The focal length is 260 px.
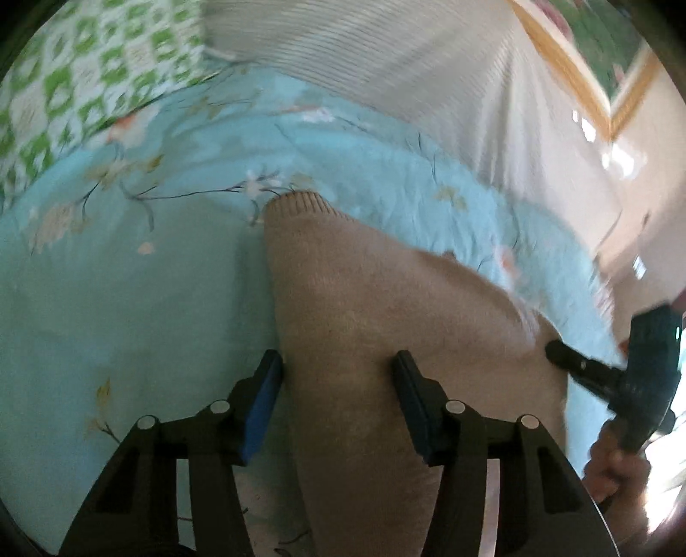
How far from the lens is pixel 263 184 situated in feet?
0.678

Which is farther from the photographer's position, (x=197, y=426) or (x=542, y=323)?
(x=542, y=323)

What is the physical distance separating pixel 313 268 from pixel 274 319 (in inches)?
1.62

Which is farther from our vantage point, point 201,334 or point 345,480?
point 201,334

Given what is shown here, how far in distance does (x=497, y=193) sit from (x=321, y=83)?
1.270ft

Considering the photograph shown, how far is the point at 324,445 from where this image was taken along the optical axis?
0.304 ft

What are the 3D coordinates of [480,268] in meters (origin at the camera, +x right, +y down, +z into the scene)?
(0.178, -0.027, 0.297)

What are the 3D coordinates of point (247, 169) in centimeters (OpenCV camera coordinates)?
(-8.0, -10.6, 20.6)

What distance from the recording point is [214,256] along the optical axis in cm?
15.5

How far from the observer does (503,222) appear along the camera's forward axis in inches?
15.82

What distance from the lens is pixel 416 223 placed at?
0.906 feet

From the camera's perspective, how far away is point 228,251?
16.2 cm

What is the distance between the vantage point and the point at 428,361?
13.1 cm

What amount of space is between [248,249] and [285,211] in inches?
1.43

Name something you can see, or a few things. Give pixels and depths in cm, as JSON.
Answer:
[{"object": "beige knitted garment", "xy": [386, 300], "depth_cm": 14.1}]

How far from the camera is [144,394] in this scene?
3.94 inches

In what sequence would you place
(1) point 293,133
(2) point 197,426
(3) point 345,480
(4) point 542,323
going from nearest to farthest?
(2) point 197,426 < (3) point 345,480 < (4) point 542,323 < (1) point 293,133

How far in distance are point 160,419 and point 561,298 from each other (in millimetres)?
578
